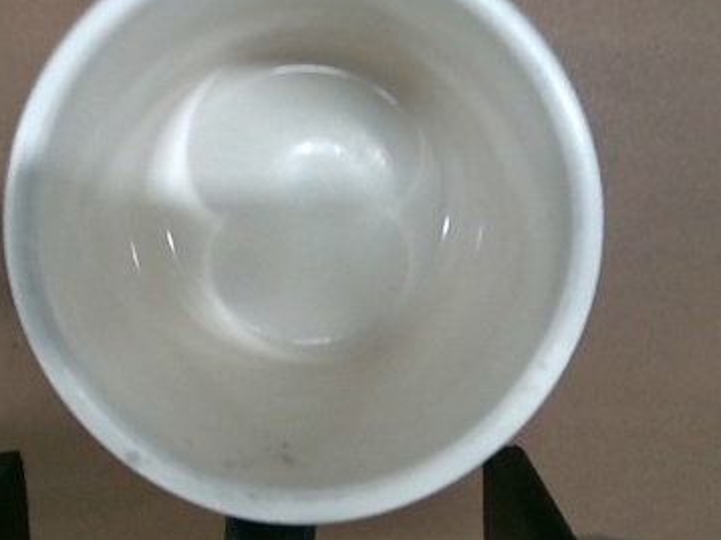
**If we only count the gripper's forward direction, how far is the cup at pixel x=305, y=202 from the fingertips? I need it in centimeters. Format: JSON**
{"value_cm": 4.0}

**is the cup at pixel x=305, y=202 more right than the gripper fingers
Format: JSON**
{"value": true}

